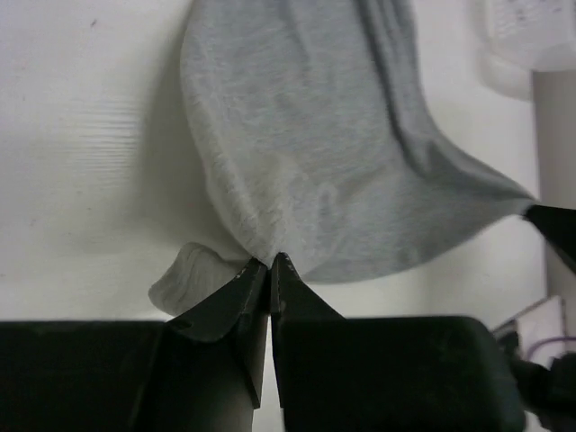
Query: Which is further off, the surface at [509, 79] or the surface at [230, 358]?
Result: surface at [509, 79]
Query: Which is further off, the surface at [565, 221] or the surface at [55, 285]?
Result: surface at [565, 221]
Query: Which is further off, the surface at [431, 137] or the surface at [116, 76]?
Result: surface at [431, 137]
